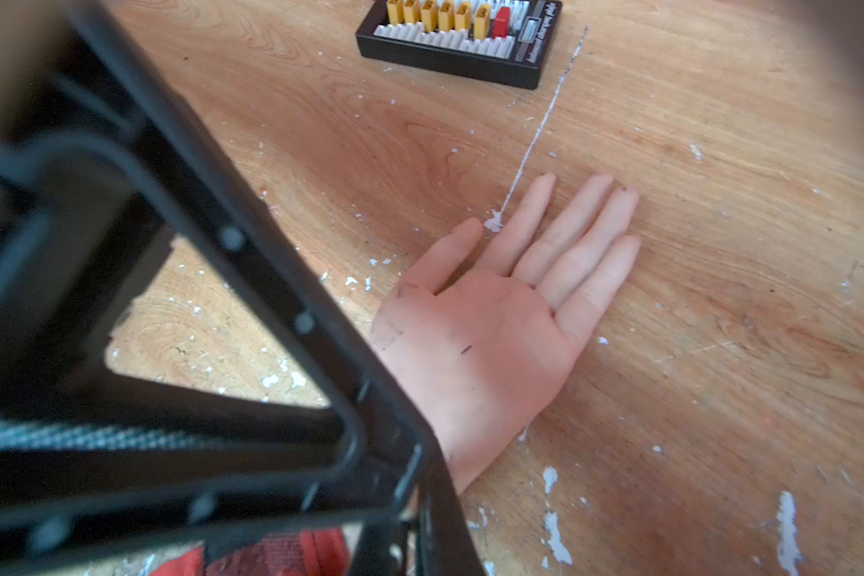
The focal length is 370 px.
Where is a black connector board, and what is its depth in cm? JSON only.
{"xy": [448, 37], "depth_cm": 27.2}
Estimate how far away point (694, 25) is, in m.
0.269
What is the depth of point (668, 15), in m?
0.277
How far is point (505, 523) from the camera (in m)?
0.161
